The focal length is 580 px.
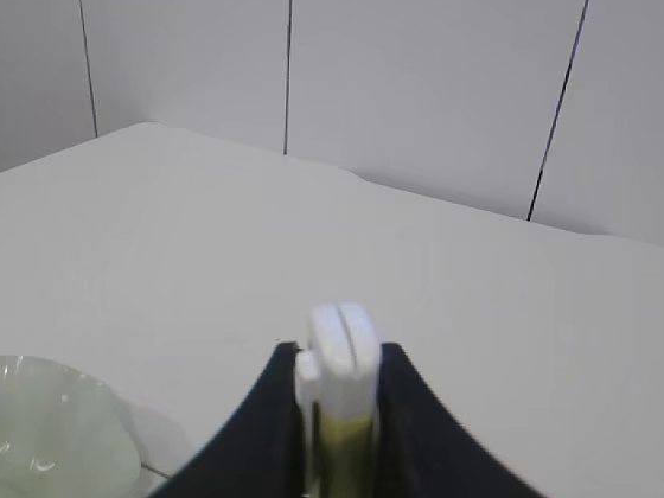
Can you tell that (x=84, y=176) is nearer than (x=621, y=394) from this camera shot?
No

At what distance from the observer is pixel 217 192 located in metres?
0.831

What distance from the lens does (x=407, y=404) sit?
0.091 metres

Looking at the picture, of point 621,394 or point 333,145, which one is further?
point 333,145

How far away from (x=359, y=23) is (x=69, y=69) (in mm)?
627

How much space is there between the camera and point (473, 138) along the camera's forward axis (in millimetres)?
820

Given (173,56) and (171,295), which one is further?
(173,56)

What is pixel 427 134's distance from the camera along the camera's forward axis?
2.787ft

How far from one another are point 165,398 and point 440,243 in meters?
0.398

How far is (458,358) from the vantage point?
54.7cm

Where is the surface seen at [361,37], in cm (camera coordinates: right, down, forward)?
(4.2, -30.6, 83.6)

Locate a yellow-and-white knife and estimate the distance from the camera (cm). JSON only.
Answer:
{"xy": [344, 452], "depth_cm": 9.8}

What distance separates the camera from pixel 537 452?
1.497 feet

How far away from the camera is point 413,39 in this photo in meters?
0.802

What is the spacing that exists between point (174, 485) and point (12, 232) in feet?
2.365

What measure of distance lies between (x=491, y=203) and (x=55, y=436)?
25.23 inches

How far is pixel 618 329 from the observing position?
60.5 cm

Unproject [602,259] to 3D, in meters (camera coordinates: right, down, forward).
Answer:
(0.341, 0.013, 0.732)
